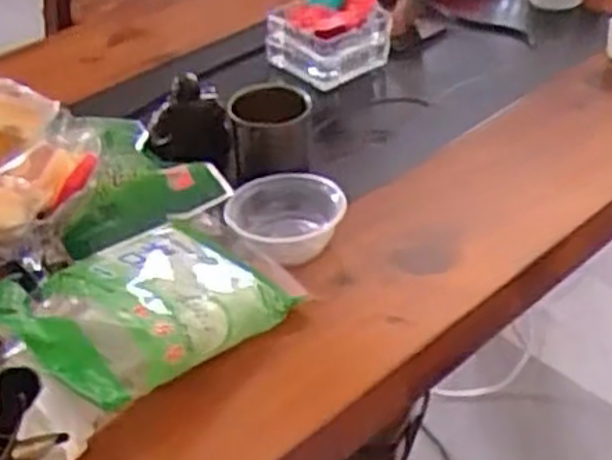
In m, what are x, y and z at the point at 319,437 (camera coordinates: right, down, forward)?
(0.011, 0.164, 0.703)

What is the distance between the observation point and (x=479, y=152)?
0.99m

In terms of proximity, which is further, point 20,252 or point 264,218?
point 264,218

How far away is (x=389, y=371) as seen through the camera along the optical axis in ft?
2.45

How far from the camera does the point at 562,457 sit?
152.9cm

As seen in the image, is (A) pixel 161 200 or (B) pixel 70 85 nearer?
(A) pixel 161 200

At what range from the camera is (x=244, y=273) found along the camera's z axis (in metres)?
0.78

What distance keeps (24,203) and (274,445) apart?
0.29 metres

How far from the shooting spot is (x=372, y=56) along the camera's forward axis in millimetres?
1131

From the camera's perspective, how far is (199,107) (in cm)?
100.5

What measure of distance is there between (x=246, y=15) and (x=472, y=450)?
83.4 cm

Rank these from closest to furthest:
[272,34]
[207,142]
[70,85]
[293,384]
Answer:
[293,384] → [207,142] → [272,34] → [70,85]

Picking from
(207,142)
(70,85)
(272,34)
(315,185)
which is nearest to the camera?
(315,185)

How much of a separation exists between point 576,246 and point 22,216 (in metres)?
0.53

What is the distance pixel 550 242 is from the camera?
861 mm

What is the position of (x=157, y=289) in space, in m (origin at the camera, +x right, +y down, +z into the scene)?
(-0.123, 0.050, 0.732)

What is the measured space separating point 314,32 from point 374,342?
0.52 metres

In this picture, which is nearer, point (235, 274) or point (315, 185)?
point (235, 274)

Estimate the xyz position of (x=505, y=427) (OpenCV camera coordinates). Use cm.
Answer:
(35.6, 35.1, 158.7)

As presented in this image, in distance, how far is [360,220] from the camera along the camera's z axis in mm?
878

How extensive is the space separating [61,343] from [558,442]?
113.3 centimetres

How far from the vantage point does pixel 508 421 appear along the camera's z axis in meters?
1.60

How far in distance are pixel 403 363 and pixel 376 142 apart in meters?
0.34
